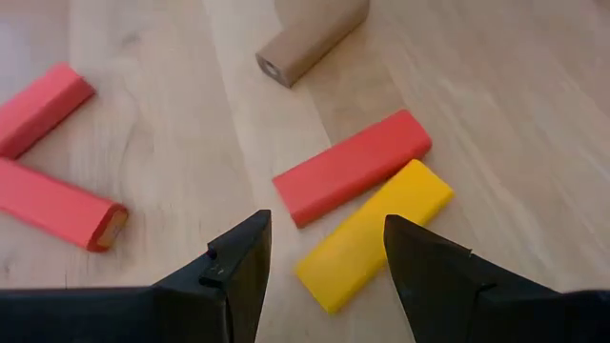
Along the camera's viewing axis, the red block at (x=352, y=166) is 14 cm out.
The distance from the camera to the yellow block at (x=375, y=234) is 13 cm.
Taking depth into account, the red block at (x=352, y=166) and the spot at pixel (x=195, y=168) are 8 cm apart.
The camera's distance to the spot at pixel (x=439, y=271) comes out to 7 cm.
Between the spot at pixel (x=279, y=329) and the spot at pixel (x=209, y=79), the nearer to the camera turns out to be the spot at pixel (x=279, y=329).
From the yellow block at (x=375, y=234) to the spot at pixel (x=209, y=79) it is 13 cm.
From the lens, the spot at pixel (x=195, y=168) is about 16 cm away.
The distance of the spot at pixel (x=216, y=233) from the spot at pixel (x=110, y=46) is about 16 cm.
